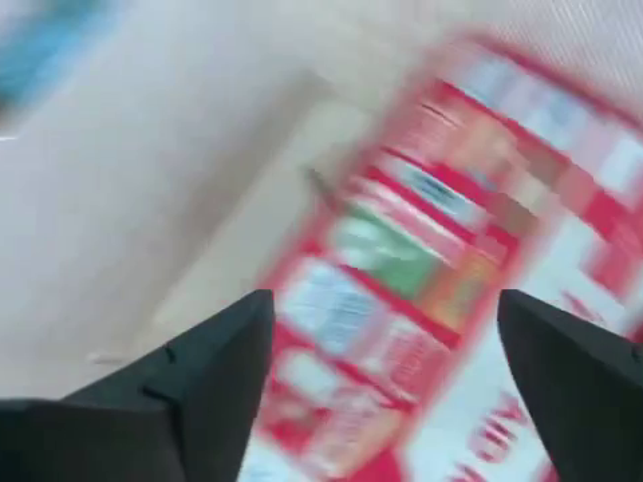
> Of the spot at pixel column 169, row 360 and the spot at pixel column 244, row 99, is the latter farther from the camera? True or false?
True.
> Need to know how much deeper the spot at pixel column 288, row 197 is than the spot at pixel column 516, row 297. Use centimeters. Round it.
My estimate is 21 cm.
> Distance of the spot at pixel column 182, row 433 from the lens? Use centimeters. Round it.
6 cm.
